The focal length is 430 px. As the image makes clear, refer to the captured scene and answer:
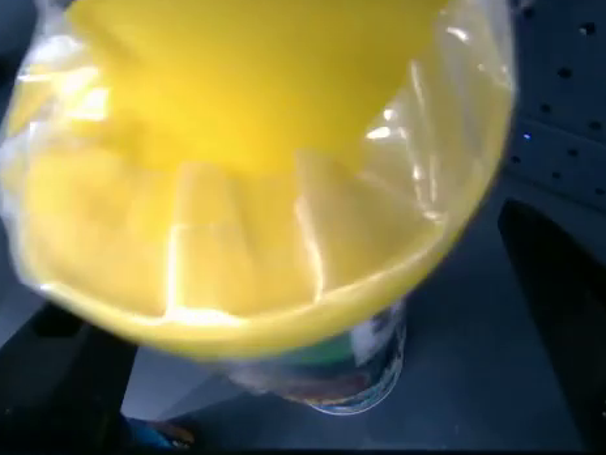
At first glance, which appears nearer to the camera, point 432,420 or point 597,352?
point 597,352

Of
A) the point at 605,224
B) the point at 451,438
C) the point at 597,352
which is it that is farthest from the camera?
the point at 605,224

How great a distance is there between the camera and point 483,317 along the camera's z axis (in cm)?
22.7

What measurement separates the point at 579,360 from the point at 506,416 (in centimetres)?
14.1

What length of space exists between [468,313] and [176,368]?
0.161m

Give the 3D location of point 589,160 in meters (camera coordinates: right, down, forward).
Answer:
(0.151, -0.036, 0.226)

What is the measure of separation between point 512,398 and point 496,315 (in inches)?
1.60

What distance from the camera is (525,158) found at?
249 millimetres

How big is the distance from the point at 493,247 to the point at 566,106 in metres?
0.082

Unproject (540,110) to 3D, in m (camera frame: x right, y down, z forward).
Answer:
(0.121, -0.060, 0.220)

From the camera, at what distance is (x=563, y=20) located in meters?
0.179

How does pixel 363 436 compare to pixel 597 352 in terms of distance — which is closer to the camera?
pixel 597 352

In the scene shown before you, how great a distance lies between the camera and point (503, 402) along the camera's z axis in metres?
0.209

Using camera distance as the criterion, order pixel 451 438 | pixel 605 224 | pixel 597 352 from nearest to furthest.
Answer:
pixel 597 352
pixel 451 438
pixel 605 224

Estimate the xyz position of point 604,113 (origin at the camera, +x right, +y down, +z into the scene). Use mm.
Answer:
(141, -54, 201)

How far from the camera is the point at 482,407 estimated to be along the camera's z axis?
0.208 meters

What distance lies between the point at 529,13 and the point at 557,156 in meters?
0.084

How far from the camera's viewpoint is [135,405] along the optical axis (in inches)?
9.00

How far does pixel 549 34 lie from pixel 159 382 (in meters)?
0.254

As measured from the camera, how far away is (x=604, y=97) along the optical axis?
0.195 m

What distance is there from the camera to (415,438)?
0.205m

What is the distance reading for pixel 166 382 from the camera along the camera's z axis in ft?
0.762
